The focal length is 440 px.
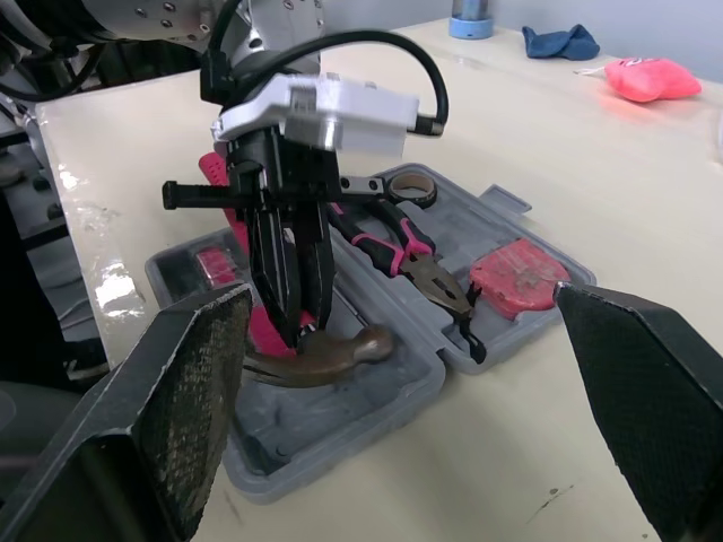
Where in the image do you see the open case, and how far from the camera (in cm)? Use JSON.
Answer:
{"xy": [456, 226], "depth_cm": 33.0}

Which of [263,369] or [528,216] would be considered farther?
[528,216]

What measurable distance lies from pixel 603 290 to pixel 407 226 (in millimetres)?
235

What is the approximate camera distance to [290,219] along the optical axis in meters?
0.226

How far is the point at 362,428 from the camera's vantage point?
21.1 cm

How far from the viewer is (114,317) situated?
0.968 ft

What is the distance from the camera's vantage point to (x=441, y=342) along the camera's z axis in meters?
0.247

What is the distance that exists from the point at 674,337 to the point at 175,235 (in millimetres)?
361

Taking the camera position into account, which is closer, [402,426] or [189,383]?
[189,383]

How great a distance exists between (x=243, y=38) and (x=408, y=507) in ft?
0.770

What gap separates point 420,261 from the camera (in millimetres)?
298

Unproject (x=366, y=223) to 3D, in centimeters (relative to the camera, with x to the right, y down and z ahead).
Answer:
(0.2, -3.7, 33.6)

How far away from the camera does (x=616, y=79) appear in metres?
0.531

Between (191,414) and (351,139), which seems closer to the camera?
(191,414)

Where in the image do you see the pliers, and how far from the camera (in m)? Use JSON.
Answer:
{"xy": [411, 255], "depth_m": 0.304}

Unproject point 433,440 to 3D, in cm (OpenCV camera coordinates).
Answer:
(3.4, 8.4, 21.9)

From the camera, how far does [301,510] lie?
0.645ft

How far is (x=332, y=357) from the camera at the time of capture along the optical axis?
220 mm

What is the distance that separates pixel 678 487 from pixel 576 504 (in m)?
0.158
